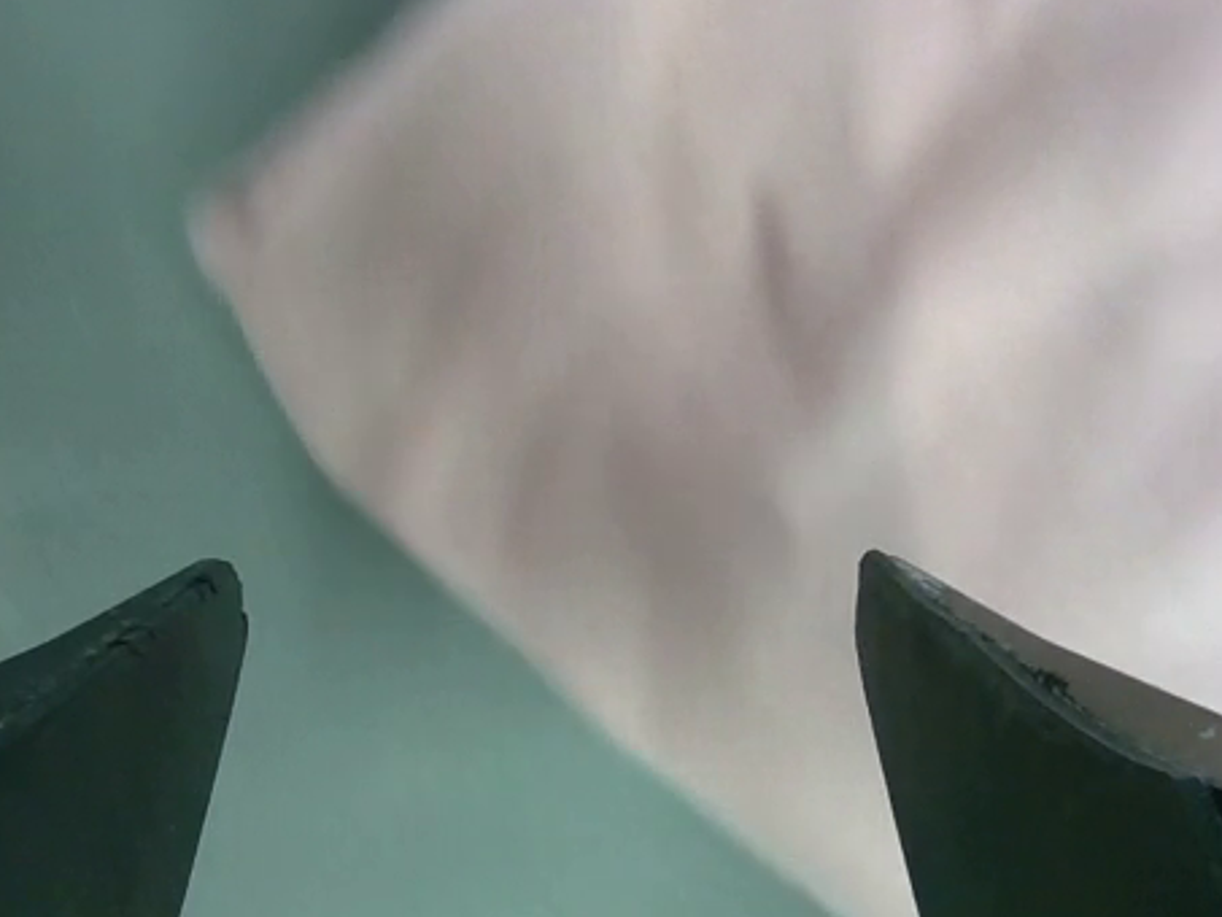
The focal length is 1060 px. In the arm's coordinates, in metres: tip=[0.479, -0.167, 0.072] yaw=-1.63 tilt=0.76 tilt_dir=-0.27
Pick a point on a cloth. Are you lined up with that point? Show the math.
Cloth: at (861, 176)
Going straight down, the gripper lands at: (497, 520)
Gap right in the picture ≈ 0.067 m
Gap up in the picture ≈ 0.063 m
Picture right, in the arm's axes = (cos(yaw), sin(yaw)) = (cos(-1.63), sin(-1.63)) = (-0.059, -0.998)
Picture up, in the arm's axes = (-sin(yaw), cos(yaw)) = (0.998, -0.059)
Move = gap right * picture right + gap up * picture up = 0.067 * (-0.059, -0.998) + 0.063 * (0.998, -0.059) = (0.059, -0.071) m
Target = tip + move = (0.479, -0.167) + (0.059, -0.071) = (0.538, -0.238) m
Length of the move = sqrt(0.059^2 + (-0.071)^2) = 0.092 m
Lined up (within 0.02 m)? 0.092 >= 0.02, so no
